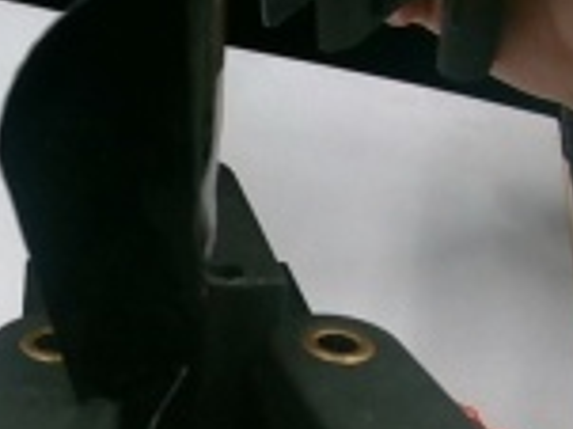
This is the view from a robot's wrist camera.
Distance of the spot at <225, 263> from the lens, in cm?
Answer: 8.8 centimeters
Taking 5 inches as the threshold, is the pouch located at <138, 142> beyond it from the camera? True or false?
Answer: false
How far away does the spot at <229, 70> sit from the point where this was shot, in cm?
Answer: 62.4 centimeters
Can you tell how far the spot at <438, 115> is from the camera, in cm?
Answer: 62.2 centimeters
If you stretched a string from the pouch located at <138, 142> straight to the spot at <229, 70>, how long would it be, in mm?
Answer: 573 millimeters
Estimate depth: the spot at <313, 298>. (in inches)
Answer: 16.8 inches
